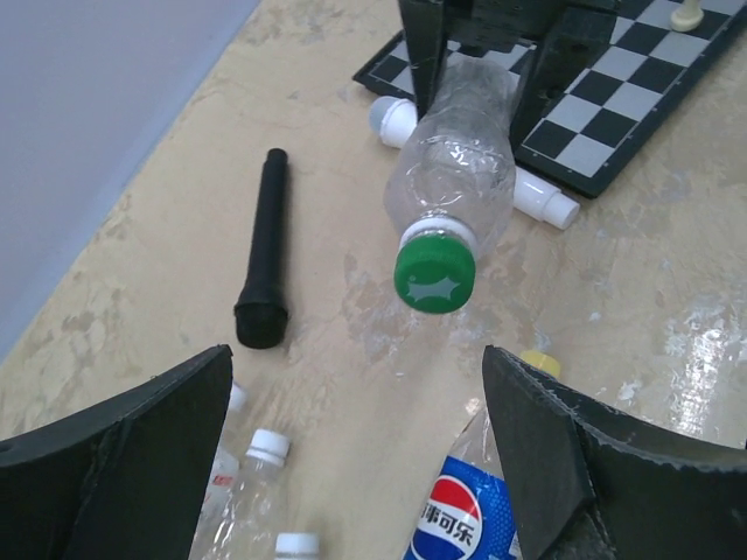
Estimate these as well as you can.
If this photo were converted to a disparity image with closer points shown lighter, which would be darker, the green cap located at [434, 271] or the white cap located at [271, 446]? the white cap
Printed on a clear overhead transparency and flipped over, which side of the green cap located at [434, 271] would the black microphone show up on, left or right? right
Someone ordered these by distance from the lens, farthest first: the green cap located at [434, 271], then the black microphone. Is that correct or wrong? wrong
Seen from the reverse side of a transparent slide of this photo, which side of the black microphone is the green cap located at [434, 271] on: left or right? left
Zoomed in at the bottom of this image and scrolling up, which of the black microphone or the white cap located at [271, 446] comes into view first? the white cap
